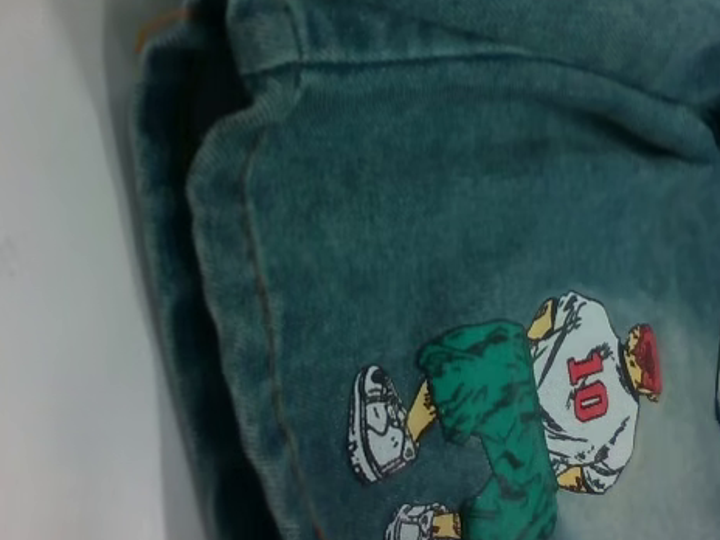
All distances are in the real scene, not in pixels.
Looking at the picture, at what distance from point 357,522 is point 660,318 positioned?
0.172 metres

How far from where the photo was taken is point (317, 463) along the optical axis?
19.1 centimetres

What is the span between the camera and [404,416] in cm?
21.2

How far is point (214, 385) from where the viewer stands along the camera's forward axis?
17.7 centimetres

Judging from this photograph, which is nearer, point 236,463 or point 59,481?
point 59,481

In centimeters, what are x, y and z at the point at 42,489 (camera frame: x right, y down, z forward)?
(-5.0, 3.5, 15.0)

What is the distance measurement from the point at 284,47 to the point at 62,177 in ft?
0.152

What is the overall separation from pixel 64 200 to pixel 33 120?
14 millimetres

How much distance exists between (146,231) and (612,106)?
0.173 m

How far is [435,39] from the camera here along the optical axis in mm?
216

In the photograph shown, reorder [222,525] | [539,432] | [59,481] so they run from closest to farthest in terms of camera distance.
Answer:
1. [59,481]
2. [222,525]
3. [539,432]

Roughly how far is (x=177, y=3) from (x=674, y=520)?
0.748 feet

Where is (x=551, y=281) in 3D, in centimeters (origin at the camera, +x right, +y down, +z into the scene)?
(5.5, 0.3, 27.4)

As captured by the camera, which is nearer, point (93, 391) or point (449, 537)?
point (93, 391)

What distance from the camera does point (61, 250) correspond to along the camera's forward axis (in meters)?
0.158

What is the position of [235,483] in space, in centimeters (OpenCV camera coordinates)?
(-2.3, 4.0, 17.8)

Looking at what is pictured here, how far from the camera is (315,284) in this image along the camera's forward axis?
197 millimetres

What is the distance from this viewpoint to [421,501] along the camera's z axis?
21.3 cm

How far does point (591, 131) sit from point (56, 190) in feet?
0.604

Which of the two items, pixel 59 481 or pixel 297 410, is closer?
pixel 59 481

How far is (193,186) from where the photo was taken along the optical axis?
172mm

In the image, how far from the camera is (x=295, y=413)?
0.617 ft

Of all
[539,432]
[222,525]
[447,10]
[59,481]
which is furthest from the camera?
[539,432]
